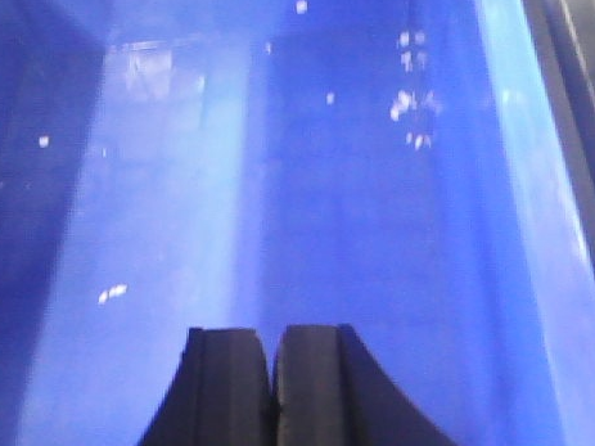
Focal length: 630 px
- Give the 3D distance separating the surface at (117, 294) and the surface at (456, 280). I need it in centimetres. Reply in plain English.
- Straight-line distance, the surface at (117, 294) to the surface at (456, 280): 20.5 cm.
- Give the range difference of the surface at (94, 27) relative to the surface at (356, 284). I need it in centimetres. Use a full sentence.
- The camera's distance to the surface at (94, 27) is greater than its distance to the surface at (356, 284) by 10.8 cm.
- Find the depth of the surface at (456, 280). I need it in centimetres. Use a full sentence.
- The z-distance from the camera to the surface at (456, 280) is 36.8 cm.
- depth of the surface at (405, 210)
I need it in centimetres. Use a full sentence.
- The depth of the surface at (405, 210) is 40.5 cm.
